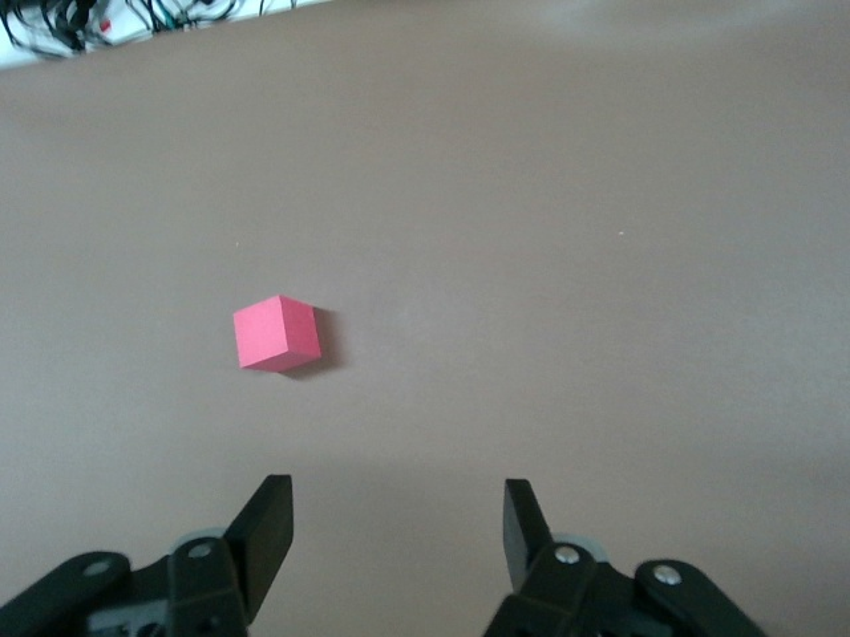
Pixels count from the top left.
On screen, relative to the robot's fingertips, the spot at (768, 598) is lower.
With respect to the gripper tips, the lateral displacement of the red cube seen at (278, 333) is 13.7 cm to the left.
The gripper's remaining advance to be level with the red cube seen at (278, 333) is 33.8 cm.
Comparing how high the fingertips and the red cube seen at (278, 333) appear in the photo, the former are lower.
